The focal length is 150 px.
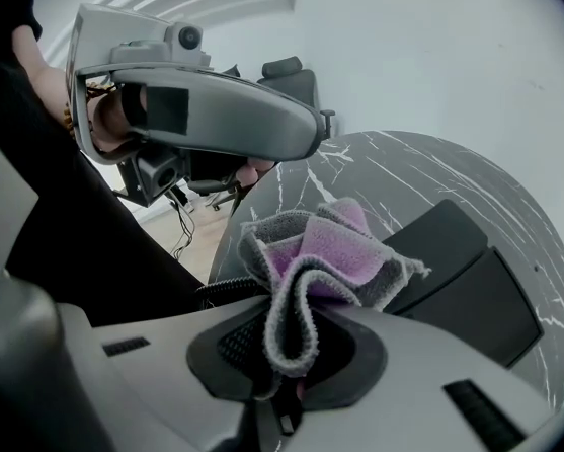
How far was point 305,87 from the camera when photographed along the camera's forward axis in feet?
3.28

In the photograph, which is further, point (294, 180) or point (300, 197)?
point (294, 180)

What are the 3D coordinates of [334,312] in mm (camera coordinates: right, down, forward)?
(28, 47, 73)

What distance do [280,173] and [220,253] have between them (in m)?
0.21

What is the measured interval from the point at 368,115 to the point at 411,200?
32.95 inches

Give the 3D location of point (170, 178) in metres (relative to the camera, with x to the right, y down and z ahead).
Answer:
(-0.089, -0.037, 0.104)

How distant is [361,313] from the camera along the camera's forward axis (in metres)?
0.07

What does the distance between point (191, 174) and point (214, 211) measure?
62.68 inches

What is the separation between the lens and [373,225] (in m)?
0.20

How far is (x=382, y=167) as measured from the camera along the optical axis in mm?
271

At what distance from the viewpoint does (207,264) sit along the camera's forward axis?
118.7 centimetres

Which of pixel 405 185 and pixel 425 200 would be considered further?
pixel 405 185

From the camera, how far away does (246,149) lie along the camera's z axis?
59 millimetres

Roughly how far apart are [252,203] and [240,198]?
100.5 centimetres

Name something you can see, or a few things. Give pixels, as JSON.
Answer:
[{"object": "cloth", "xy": [321, 252]}, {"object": "phone", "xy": [468, 279]}]

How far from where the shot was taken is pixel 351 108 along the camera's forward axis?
79.9 centimetres

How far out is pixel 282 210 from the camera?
0.26m
